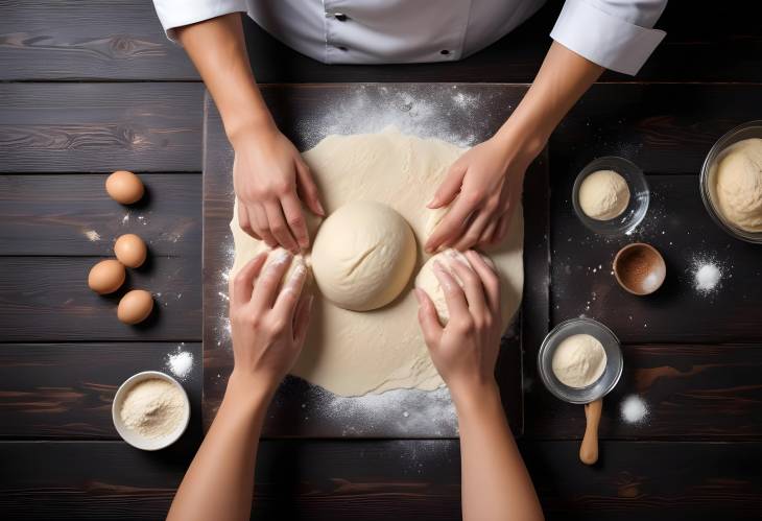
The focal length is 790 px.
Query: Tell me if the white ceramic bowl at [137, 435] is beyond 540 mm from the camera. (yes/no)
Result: yes
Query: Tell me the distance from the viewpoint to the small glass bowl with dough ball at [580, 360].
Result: About 1134 mm from the camera.
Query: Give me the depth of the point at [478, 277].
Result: Somewhere near 1096 mm.
